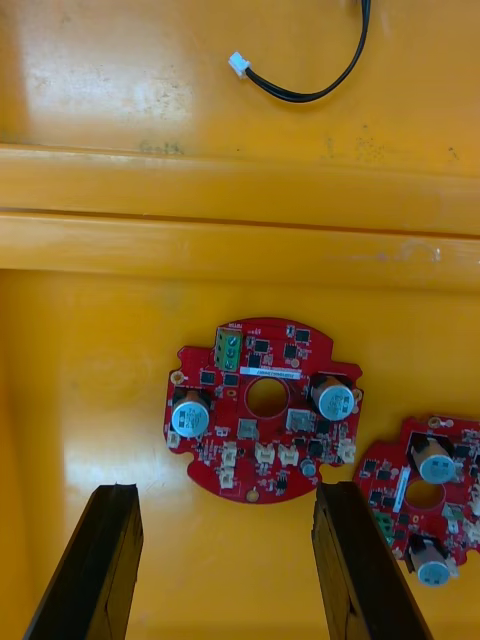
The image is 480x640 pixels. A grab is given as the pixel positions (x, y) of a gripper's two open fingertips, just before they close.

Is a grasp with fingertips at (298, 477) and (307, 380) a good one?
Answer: No

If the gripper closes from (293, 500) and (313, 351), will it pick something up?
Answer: Yes

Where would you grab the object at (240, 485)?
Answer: [[299, 499], [344, 346]]

